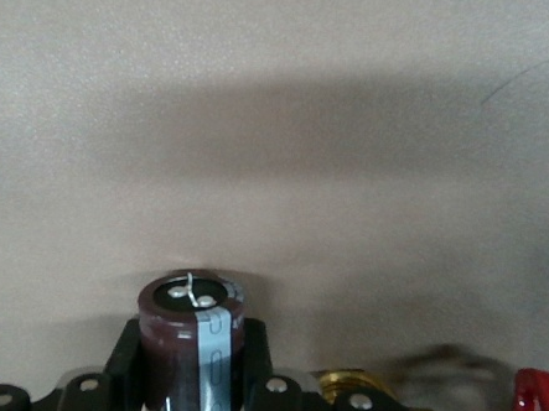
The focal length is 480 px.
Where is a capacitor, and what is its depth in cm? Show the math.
Pixel: (188, 308)
Endpoints: (147, 368), (241, 363)
Apparent span = √((241 - 147)² + (368 - 363)²) = 94 px
Real span ≈ 2.7 cm
Depth = focal length × real span / apparent span = 480 × 2.7 / 94 = 13.8 cm
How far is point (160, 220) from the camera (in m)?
0.154
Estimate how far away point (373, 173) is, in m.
0.147
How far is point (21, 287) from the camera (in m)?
0.162
